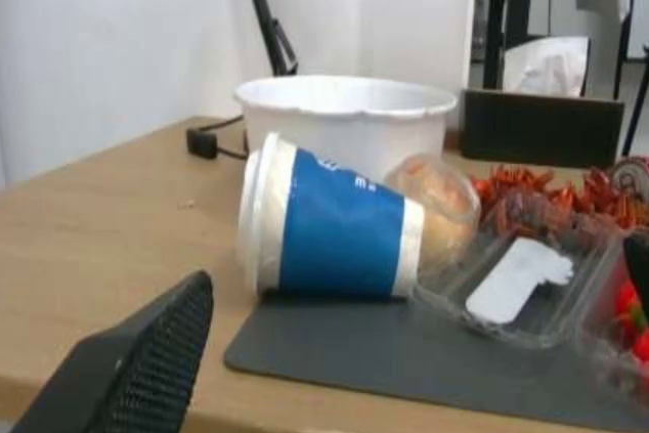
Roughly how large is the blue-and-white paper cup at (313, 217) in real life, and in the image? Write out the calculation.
Physical size ≈ 11.7 cm
Edge pixels: (241, 209), (420, 231)
Apparent size = √((420 - 241)² + (231 - 209)²) = 180 px
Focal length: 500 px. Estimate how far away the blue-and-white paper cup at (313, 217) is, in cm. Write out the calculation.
Distance = focal length · physical size / apparent size = 500 · 11.7 / 180 = 32.5 cm
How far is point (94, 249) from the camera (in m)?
0.400
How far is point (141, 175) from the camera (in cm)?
57.6
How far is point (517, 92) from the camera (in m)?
0.741
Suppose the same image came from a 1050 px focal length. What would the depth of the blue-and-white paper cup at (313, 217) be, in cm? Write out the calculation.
Distance = focal length · physical size / apparent size = 1050 · 11.7 / 180 = 68.2 cm
